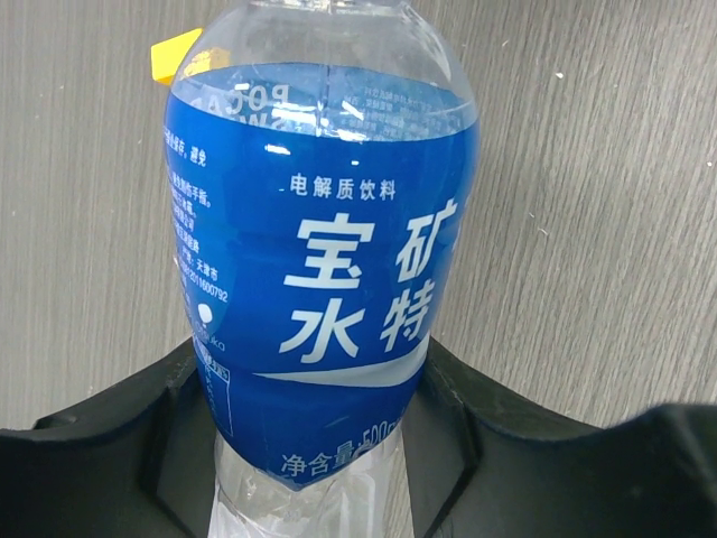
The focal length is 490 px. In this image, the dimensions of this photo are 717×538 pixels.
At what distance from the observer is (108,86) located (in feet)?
1.317

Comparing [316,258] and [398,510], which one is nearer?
[316,258]

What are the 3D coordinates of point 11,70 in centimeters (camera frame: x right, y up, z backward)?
(-35.7, 20.5, -46.6)

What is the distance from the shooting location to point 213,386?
92mm

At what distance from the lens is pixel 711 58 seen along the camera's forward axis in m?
0.222

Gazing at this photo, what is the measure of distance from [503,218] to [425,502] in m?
0.189

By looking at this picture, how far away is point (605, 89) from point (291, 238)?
22.6 centimetres

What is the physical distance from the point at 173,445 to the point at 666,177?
24.0cm

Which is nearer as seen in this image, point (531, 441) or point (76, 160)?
point (531, 441)

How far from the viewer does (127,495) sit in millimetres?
62

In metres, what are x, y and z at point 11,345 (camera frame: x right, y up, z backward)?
(-0.390, -0.086, -0.510)

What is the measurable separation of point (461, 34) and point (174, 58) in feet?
0.642

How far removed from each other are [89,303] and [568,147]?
41.7 centimetres

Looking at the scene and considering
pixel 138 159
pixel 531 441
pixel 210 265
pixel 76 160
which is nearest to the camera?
pixel 531 441

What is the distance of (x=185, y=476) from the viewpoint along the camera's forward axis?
0.301 feet

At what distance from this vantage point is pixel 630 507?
0.147 feet

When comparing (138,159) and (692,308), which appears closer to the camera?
(692,308)

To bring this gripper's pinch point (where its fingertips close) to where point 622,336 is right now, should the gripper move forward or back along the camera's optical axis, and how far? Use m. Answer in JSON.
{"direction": "forward", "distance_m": 0.097}

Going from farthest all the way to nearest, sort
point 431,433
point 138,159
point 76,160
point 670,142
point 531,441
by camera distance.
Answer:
point 76,160, point 138,159, point 670,142, point 431,433, point 531,441

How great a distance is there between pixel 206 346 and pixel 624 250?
0.221 metres

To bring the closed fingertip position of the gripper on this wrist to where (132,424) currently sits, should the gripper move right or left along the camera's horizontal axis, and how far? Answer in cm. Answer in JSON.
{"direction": "left", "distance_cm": 1.7}

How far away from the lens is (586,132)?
24.5cm

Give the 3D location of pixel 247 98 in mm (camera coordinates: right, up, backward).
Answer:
(-17, 25, -70)

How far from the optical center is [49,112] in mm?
442

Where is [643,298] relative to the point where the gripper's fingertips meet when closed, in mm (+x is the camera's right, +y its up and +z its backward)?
(151, 5, -92)

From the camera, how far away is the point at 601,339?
0.821ft

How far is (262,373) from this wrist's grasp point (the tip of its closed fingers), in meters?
0.065
